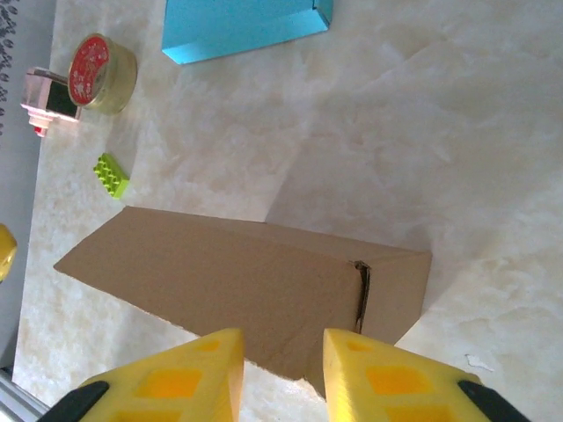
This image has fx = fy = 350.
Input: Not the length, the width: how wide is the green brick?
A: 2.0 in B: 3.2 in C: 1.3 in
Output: C
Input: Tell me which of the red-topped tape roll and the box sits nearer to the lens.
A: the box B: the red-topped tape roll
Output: A
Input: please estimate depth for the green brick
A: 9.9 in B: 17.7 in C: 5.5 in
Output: B
